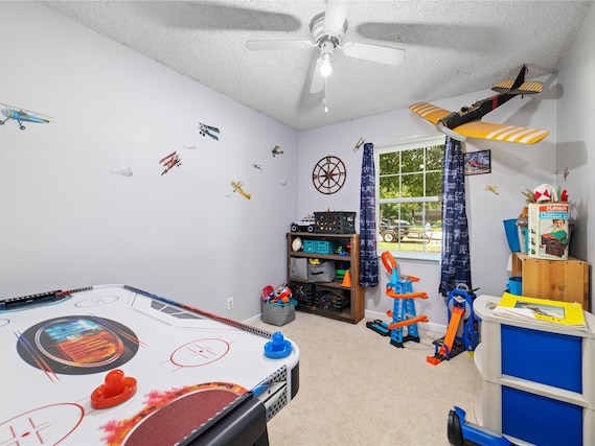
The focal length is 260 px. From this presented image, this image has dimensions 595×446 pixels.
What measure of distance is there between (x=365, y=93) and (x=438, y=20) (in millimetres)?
976

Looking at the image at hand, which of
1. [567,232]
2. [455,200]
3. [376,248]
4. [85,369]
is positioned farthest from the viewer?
[376,248]

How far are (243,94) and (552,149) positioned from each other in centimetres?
297

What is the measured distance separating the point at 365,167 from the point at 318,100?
3.07ft

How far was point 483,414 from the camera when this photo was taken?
52.9 inches

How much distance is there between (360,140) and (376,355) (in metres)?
2.44

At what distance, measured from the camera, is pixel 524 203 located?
91.4 inches

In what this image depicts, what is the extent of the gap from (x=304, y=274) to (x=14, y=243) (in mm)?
2532

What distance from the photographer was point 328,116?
126 inches

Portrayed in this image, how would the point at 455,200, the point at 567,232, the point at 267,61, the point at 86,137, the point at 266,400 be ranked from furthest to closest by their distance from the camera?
the point at 455,200, the point at 267,61, the point at 86,137, the point at 567,232, the point at 266,400

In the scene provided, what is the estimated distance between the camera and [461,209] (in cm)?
252

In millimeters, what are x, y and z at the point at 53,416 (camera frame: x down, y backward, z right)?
(435, -605, -545)

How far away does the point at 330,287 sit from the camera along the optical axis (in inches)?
128

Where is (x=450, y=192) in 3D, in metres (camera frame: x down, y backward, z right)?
(-0.31, -2.57, 1.57)

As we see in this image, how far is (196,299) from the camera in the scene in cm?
247

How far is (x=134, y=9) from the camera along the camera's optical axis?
169cm

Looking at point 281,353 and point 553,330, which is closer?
point 281,353

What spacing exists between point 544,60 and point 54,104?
3584mm

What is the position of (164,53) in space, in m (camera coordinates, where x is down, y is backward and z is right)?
(-1.36, -2.12, -1.06)

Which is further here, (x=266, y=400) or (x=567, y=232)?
(x=567, y=232)

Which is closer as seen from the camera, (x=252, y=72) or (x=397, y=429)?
(x=397, y=429)

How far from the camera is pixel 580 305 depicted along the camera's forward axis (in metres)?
1.33

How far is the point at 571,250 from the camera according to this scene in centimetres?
178
